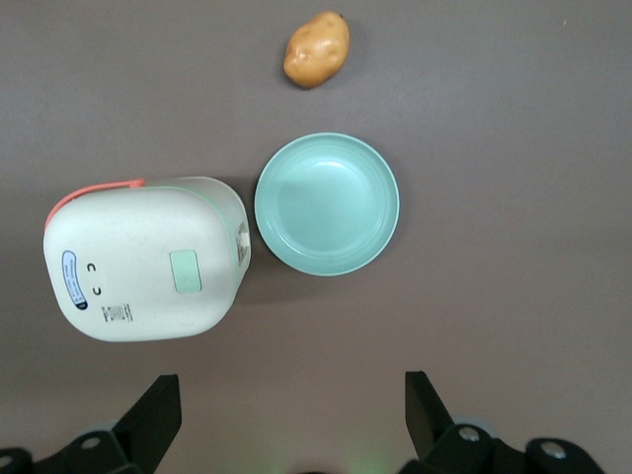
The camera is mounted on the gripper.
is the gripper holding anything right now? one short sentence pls No, the gripper is empty.
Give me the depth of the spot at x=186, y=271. About 37.9 centimetres from the camera.
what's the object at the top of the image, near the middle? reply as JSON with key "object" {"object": "potato"}
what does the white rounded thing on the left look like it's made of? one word Plastic
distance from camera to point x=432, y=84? Maybe 51.0 centimetres.
